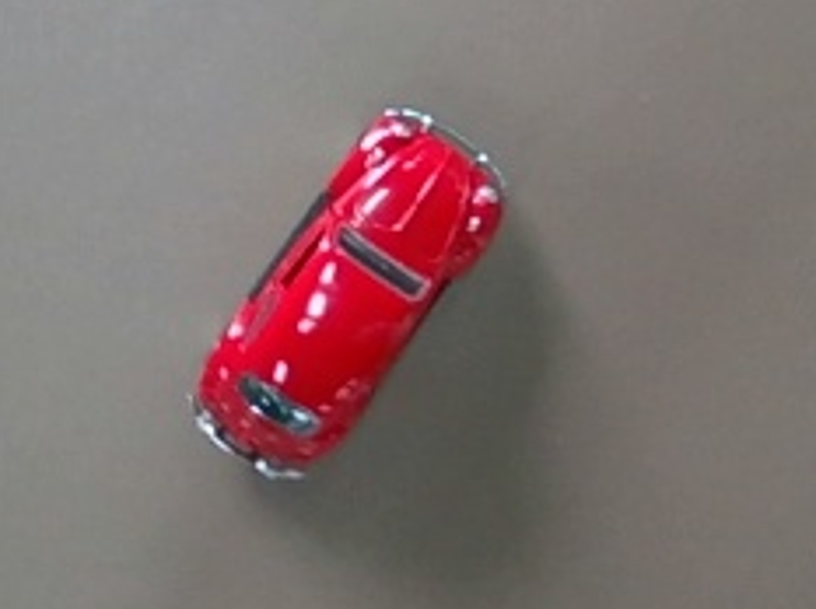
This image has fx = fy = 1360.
Tell me the width of the toy in the real world.
(A) 4.3 centimeters
(B) 1.1 centimeters
(C) 8.6 centimeters
(D) 2.2 centimeters

A

I'm curious how long the toy is.
(A) 16.2 centimeters
(B) 10.8 centimeters
(C) 7.3 centimeters
(D) 4.9 centimeters

B

